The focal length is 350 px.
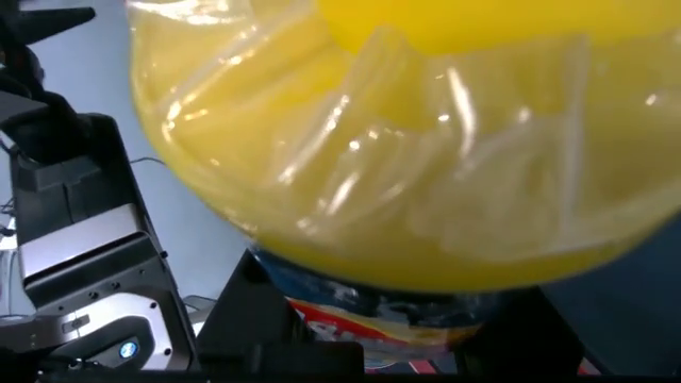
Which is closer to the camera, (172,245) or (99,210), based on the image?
(99,210)

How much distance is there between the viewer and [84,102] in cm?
172.9

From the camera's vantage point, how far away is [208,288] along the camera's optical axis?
4.033ft

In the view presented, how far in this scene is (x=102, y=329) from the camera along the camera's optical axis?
40.5cm

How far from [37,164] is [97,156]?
0.071 m

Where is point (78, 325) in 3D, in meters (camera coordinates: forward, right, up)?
(0.403, -0.300, -0.155)

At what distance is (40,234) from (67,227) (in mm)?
28

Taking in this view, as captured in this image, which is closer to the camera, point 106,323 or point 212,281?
point 106,323

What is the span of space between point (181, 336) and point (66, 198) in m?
0.238

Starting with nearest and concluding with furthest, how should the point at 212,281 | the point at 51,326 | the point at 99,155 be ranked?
the point at 51,326 < the point at 99,155 < the point at 212,281

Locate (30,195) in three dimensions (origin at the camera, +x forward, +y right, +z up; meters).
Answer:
(0.450, -0.395, -0.005)

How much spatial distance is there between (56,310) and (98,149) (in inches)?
8.54

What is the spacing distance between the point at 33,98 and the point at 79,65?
6.060 ft

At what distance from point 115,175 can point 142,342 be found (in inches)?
8.90

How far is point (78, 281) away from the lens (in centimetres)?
41.8

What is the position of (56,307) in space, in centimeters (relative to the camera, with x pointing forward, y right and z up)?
(41.1, -33.0, -13.8)

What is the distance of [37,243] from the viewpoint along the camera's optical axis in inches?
16.53

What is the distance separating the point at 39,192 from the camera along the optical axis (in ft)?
1.493

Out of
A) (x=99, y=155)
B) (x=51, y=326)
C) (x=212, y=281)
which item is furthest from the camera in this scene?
(x=212, y=281)

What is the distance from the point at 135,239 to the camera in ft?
1.439

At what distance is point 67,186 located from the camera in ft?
1.525

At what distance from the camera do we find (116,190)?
47.0 cm
